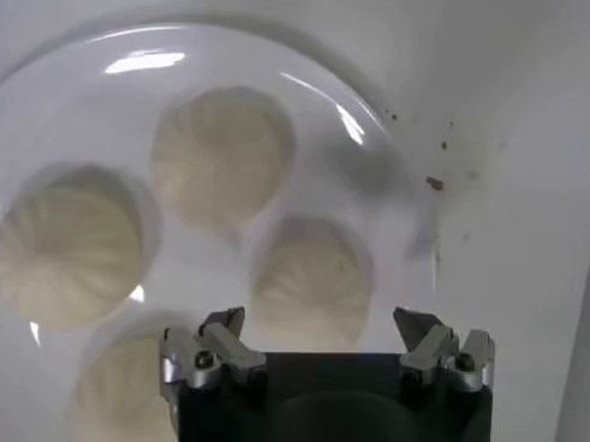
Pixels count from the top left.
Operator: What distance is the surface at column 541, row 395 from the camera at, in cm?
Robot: Roughly 31.6cm from the viewpoint.
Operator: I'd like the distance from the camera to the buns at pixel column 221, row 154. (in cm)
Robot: About 26.1cm.
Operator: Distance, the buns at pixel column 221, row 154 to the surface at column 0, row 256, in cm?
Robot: Best guess: 13.4cm.
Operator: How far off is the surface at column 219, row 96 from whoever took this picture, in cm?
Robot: I'd estimate 25.5cm.
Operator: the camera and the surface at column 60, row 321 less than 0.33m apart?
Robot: Yes.
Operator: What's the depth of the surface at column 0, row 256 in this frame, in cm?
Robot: Maybe 20.8cm.
